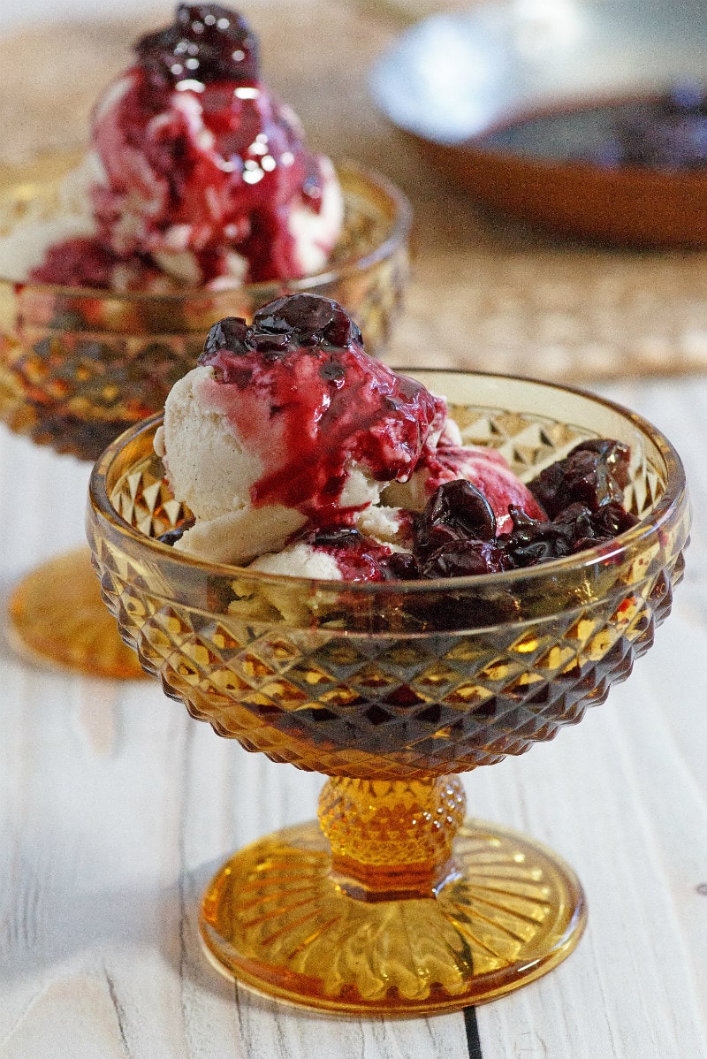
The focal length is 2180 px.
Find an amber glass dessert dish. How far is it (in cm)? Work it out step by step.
Position in the image: (395, 716)
Edge pixels: (310, 1001), (496, 377)
Size in pixels = √((496 - 310)² + (1001 - 377)²) = 651 px
Real size ≈ 12.3 cm
Distance = focal length × real size / size in pixels = 2180 × 12.3 / 651 = 41.2 cm
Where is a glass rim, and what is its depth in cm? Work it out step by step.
Position in the image: (428, 583)
Edge pixels: (114, 529), (686, 499)
Size in pixels = √((686 - 114)² + (529 - 499)²) = 573 px
Real size ≈ 10.3 cm
Distance = focal length × real size / size in pixels = 2180 × 10.3 / 573 = 39.2 cm
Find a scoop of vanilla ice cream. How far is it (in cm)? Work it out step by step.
Position in the image: (216, 481)
Edge pixels: (174, 385), (252, 557)
Size in pixels = √((252 - 174)² + (557 - 385)²) = 189 px
Real size ≈ 3.6 cm
Distance = focal length × real size / size in pixels = 2180 × 3.6 / 189 = 41.5 cm
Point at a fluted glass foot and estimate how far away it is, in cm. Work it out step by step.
Position in the image: (395, 930)
Edge pixels: (201, 926), (582, 918)
Size in pixels = √((582 - 201)² + (926 - 918)²) = 381 px
Real size ≈ 7.7 cm
Distance = focal length × real size / size in pixels = 2180 × 7.7 / 381 = 44.1 cm
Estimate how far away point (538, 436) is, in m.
0.462
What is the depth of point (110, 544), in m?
0.407
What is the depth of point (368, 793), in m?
0.439
